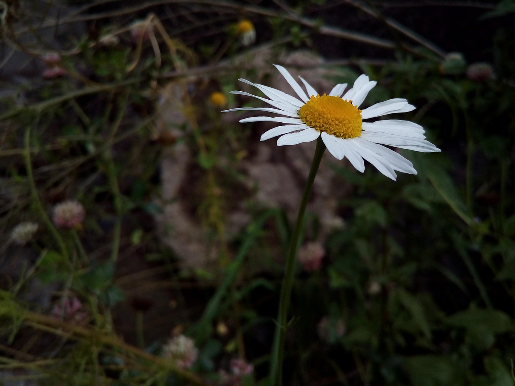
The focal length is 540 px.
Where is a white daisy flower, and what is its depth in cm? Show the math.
Pixel: (342, 123)
Endpoints: (231, 92), (438, 150)
Size in pixels = sqrt((438 - 231)**2 + (150 - 92)**2) = 215 px
True size ~ 5.1 cm
Depth = focal length * true size / size in pixels = 540 * 5.1 / 215 = 12.8 cm
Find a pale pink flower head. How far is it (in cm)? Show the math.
Pixel: (181, 351)
Endpoints: (166, 342), (196, 360)
Size in pixels = sqrt((196 - 166)**2 + (360 - 342)**2) = 35 px
True size ~ 1.2 cm
Depth = focal length * true size / size in pixels = 540 * 1.2 / 35 = 18.5 cm
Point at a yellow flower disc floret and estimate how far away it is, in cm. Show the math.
Pixel: (332, 116)
Endpoints: (300, 107), (361, 124)
Size in pixels = sqrt((361 - 300)**2 + (124 - 107)**2) = 63 px
True size ~ 1.5 cm
Depth = focal length * true size / size in pixels = 540 * 1.5 / 63 = 12.9 cm
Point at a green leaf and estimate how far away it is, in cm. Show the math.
Pixel: (442, 185)
Endpoints: (415, 153), (472, 224)
Size in pixels = sqrt((472 - 415)**2 + (224 - 153)**2) = 91 px
True size ~ 3.1 cm
Depth = focal length * true size / size in pixels = 540 * 3.1 / 91 = 18.4 cm
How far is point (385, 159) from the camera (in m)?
0.118
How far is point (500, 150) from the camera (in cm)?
19.7
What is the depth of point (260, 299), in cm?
26.0
